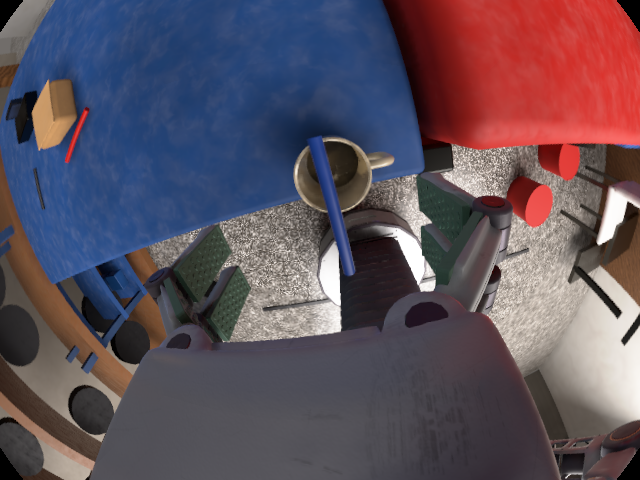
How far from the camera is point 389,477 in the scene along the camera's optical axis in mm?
15

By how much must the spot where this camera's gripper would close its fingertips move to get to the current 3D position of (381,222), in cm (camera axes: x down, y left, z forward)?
(-8.0, -28.1, 89.9)

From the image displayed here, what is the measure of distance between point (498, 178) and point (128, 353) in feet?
10.45

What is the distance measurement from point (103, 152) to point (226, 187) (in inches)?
13.47

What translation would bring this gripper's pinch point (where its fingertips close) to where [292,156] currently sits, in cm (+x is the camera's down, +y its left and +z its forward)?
(-12.8, 4.4, 20.7)

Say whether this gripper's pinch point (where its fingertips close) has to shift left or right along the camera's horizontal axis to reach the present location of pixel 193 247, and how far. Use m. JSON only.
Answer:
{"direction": "left", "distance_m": 0.065}

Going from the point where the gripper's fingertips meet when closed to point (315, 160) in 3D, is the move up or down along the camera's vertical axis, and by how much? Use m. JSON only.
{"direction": "up", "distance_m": 0.083}

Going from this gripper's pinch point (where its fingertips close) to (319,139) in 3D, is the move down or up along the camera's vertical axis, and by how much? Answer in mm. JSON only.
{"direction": "up", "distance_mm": 103}

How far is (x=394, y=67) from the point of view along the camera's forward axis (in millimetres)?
259

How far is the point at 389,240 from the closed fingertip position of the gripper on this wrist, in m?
0.95

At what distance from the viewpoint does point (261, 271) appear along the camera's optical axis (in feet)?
4.97

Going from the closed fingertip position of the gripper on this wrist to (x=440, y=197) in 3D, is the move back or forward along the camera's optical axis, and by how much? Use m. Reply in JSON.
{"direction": "back", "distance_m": 0.045}

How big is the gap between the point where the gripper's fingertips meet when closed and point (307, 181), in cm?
20.1

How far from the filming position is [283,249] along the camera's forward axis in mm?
1421

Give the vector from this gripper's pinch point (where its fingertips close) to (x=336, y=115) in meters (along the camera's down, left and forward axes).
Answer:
(-0.182, -0.023, 0.173)

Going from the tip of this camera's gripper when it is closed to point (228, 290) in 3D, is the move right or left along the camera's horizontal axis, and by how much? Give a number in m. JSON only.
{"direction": "left", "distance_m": 0.054}

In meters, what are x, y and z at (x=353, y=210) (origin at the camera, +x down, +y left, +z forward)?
(-0.166, -0.188, 1.275)

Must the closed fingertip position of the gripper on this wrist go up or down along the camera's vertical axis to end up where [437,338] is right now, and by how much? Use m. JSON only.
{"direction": "down", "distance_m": 0.016}

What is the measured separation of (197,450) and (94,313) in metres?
2.23

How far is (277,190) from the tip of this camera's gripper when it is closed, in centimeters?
25.8
